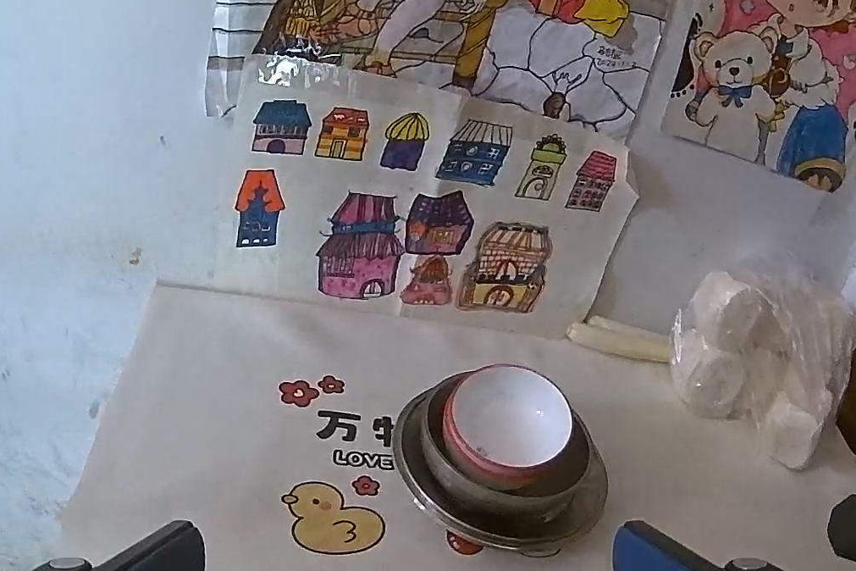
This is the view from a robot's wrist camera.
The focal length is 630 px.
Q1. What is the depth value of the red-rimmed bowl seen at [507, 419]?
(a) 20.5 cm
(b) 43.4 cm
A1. b

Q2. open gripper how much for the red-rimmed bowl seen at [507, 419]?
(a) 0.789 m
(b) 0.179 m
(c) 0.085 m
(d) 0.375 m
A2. c

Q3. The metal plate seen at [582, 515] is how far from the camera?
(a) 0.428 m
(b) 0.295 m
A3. a

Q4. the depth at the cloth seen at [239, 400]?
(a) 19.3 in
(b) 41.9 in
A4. a

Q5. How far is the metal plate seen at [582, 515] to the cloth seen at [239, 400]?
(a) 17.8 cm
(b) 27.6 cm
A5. b

